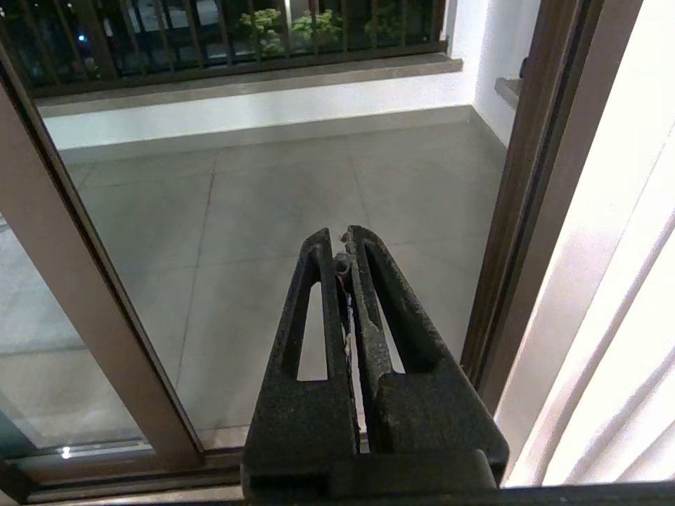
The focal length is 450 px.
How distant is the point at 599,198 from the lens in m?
0.439

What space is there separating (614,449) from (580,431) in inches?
1.90

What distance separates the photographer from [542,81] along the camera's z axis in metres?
0.458

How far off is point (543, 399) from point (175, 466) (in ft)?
2.481

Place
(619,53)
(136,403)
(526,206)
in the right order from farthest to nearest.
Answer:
1. (136,403)
2. (526,206)
3. (619,53)

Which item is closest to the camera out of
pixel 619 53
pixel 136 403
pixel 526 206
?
pixel 619 53

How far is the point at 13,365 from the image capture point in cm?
73.1

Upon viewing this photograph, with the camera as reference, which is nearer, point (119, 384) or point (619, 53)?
point (619, 53)

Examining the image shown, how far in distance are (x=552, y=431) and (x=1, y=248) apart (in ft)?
2.498

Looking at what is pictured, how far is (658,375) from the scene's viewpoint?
1.461 ft

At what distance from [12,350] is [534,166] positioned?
2.658ft

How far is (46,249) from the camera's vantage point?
0.526 m

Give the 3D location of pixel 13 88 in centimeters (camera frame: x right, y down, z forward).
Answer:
(-31.5, -15.9, 41.3)

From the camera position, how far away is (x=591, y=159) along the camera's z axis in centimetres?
43.9

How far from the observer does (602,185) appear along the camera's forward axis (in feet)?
1.417

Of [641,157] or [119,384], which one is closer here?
[641,157]

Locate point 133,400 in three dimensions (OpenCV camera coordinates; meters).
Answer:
(-0.357, 0.259, 0.761)

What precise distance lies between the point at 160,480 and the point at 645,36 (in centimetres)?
107.0

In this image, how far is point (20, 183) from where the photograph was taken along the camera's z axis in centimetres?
46.6

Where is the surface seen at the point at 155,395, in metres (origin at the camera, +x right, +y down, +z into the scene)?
(-0.312, 0.245, 0.752)

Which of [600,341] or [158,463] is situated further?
[158,463]

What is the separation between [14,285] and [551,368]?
716mm

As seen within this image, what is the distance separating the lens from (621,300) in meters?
0.457
